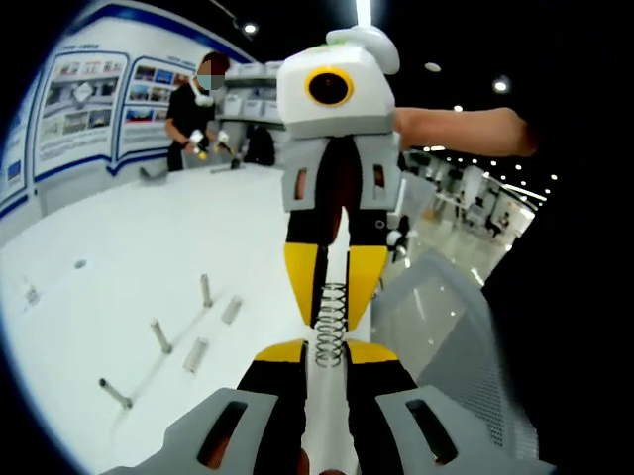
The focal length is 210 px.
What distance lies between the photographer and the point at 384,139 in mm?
127

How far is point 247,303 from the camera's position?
12.65 inches

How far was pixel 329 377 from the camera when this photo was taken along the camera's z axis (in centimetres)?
23.3

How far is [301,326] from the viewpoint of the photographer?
0.308 m

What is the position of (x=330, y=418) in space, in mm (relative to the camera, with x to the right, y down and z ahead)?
(11, 201, 179)

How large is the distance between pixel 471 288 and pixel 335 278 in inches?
10.90

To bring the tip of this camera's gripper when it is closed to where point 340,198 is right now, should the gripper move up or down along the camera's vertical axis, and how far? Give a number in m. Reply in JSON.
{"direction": "up", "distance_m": 0.089}

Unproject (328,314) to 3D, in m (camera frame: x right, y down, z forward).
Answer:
(0.004, 0.040, 0.112)

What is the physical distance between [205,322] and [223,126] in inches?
125.29

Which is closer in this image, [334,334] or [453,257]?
[334,334]

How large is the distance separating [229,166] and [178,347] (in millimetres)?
1523

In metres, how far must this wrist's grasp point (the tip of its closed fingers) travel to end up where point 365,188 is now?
0.094

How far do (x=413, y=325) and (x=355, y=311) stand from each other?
25.3 centimetres

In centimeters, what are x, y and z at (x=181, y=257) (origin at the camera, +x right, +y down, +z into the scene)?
(-29.1, 3.2, 37.3)

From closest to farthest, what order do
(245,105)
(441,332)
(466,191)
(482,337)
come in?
(482,337)
(441,332)
(245,105)
(466,191)

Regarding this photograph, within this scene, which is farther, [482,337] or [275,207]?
[275,207]

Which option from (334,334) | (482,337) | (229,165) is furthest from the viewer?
(229,165)

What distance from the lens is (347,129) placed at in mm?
126

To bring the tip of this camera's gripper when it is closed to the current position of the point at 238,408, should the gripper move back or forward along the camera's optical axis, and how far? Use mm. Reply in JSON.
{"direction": "back", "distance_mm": 67}

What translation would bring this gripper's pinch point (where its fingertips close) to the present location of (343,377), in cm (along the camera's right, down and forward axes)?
(2.7, 12.0, 12.1)

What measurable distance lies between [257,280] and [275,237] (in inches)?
7.92

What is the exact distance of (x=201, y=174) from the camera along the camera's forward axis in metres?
1.072

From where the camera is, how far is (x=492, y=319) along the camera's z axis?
18.2 centimetres

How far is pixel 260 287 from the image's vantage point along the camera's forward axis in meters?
0.365

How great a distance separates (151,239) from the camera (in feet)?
1.278

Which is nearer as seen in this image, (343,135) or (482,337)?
(343,135)

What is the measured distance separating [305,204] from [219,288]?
287mm
